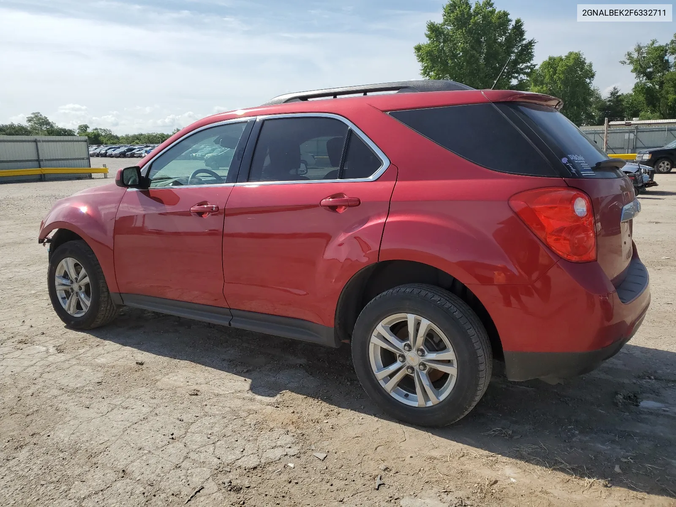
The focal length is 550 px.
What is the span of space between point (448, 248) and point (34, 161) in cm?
3236

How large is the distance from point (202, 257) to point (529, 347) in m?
2.28

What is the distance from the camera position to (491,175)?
2.82 meters

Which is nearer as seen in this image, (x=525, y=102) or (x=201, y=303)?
(x=525, y=102)

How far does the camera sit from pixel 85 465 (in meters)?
2.78

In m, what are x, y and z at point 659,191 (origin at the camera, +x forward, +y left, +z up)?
(17.02, -9.92, 1.92)

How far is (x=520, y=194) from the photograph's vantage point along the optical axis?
271 centimetres

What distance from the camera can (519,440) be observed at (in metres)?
2.94

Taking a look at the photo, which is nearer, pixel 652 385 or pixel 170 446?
pixel 170 446

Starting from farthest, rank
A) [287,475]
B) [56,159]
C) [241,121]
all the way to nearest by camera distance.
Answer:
[56,159], [241,121], [287,475]

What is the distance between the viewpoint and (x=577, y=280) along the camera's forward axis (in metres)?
2.63

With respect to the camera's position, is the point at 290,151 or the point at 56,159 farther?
the point at 56,159

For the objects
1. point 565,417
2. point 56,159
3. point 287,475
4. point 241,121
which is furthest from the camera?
point 56,159

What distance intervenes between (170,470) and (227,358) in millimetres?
1500

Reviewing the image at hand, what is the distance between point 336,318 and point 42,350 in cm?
260

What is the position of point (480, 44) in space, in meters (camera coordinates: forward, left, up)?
(54.47, -14.04, 20.63)

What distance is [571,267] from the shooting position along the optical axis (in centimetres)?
265

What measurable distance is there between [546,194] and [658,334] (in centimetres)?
261

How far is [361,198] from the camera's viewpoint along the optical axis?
3164mm

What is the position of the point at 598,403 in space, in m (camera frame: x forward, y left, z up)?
(3.33, -1.57, -0.91)

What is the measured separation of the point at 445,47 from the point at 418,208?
57.3 meters

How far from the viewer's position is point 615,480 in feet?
8.43

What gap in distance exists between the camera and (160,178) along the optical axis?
432 centimetres
